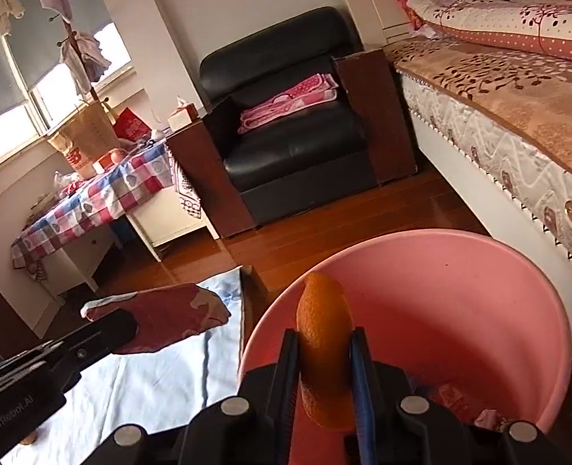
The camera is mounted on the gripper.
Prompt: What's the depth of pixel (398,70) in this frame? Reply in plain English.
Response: It's roughly 1.2 metres from the lens.

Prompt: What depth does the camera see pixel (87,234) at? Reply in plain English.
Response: Its depth is about 1.9 metres.

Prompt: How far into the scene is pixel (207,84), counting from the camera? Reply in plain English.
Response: It's 1.7 metres away.

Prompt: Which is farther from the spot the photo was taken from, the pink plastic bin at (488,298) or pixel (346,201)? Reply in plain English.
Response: The more distant is pixel (346,201).

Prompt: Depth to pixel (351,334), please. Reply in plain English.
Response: Around 0.1 metres.

